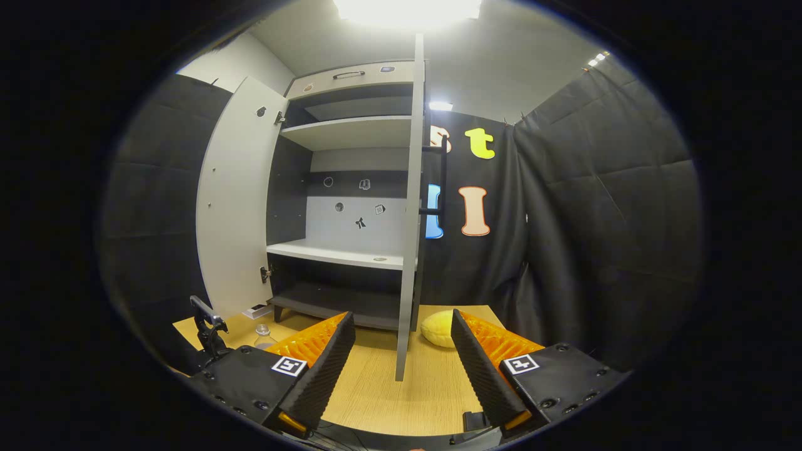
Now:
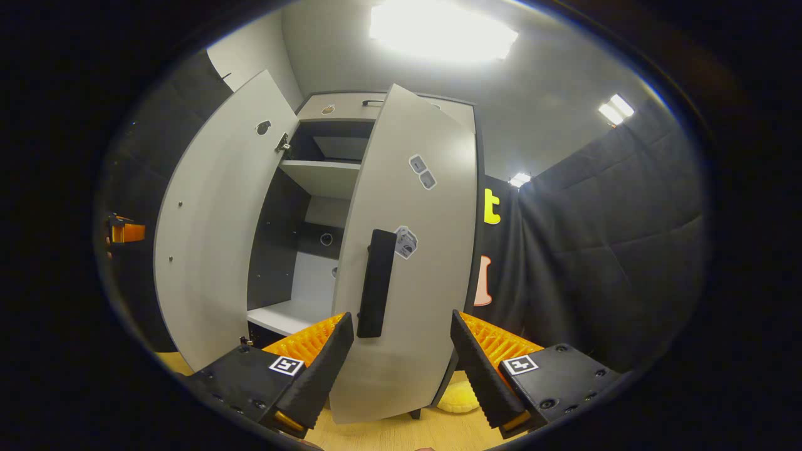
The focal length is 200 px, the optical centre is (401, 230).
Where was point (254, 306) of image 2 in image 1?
[273, 242]
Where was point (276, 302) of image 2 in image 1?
[292, 239]
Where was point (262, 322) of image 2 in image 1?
[280, 250]
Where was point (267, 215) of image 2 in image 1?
[277, 170]
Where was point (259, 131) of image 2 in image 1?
[259, 115]
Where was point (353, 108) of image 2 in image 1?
[327, 82]
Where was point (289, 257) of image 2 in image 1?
[300, 202]
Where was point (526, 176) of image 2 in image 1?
[518, 115]
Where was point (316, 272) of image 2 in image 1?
[324, 209]
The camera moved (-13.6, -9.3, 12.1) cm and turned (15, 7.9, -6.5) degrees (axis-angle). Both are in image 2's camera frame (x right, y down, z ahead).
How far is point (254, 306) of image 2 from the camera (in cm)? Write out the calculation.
Match in image 1: (273, 242)
Lens distortion: too large to triangulate
Depth ≈ 39.4 cm
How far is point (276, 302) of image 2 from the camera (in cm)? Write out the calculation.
Match in image 1: (292, 239)
Lens distortion: too large to triangulate
Depth ≈ 49.4 cm
